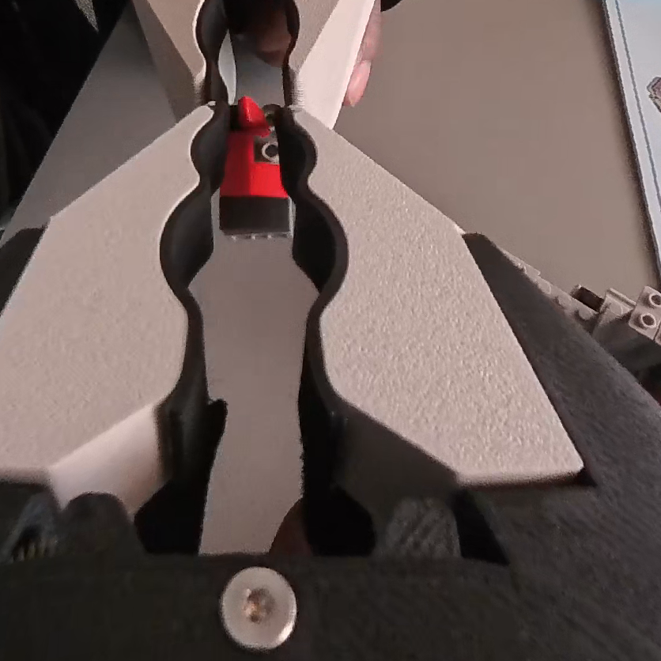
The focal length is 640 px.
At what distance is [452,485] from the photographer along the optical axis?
0.072 metres

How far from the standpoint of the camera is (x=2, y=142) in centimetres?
29.6

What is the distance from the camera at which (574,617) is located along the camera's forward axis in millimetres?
61

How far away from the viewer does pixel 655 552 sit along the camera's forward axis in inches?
2.74

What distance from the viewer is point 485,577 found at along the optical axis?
0.061m

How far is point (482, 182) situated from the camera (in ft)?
0.903
